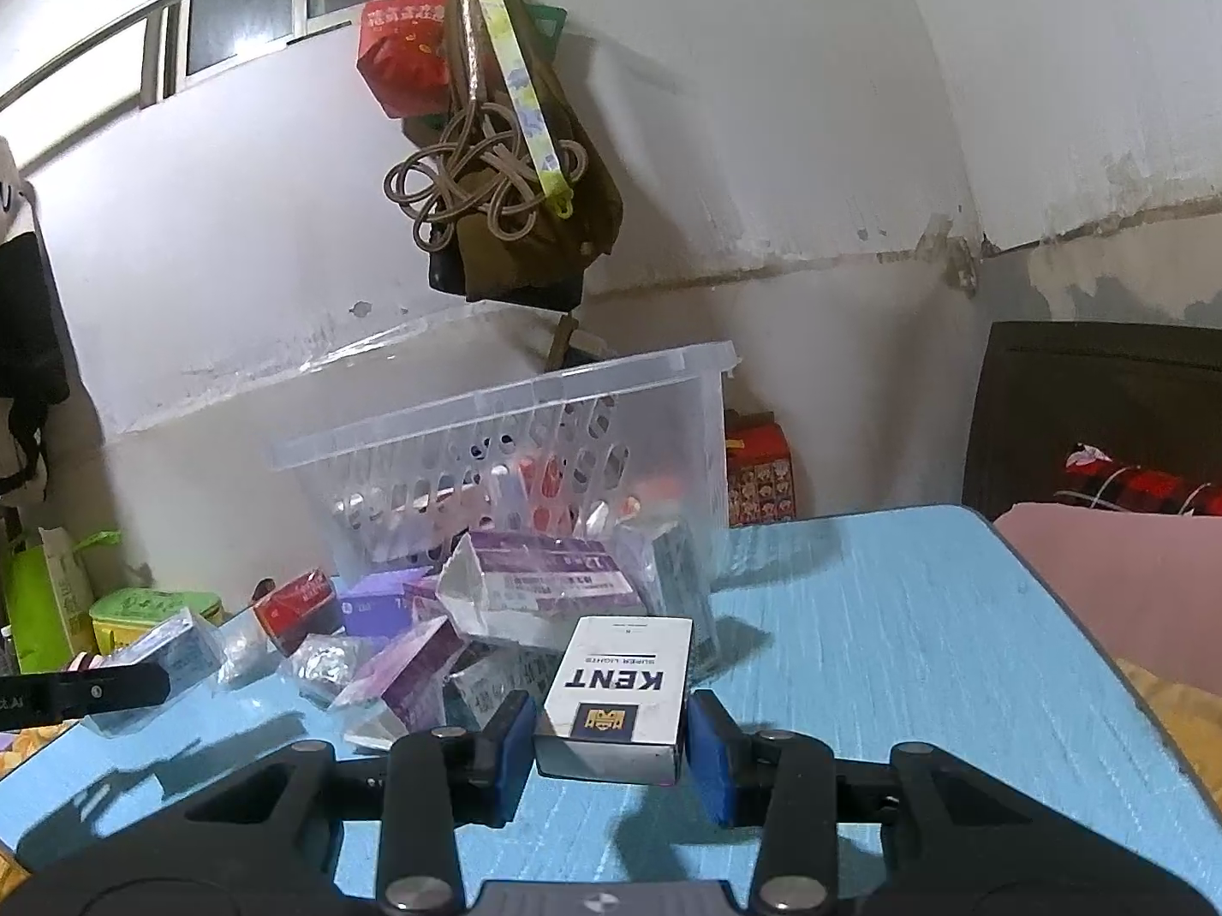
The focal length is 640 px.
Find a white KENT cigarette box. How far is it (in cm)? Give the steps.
Position in the image: (611, 715)
Endpoints: (549, 691), (682, 703)
Apparent span = √((682 - 549)² + (703 - 691)²) = 134 px
Physical span ≈ 2.9 cm
Depth = focal length × physical span / apparent span = 640 × 2.9 / 134 = 13.9 cm
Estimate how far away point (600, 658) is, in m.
0.145
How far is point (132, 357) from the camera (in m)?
0.934
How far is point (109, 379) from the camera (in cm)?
93.7
